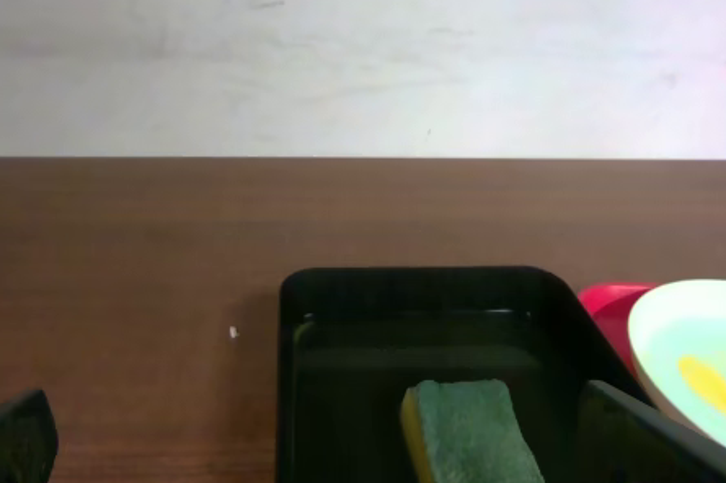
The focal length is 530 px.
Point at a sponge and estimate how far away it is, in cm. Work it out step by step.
Pixel: (482, 480)
Edges: (417, 470), (524, 441)
Size in pixels = sqrt((524 - 417)^2 + (470 - 441)^2) = 111 px
True size: about 5.4 cm
Depth = focal length * true size / size in pixels = 530 * 5.4 / 111 = 25.8 cm
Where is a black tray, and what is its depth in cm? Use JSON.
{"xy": [387, 327], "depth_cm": 36.5}
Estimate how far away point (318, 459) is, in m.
0.277
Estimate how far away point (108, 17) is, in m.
0.546
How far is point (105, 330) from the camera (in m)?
0.363
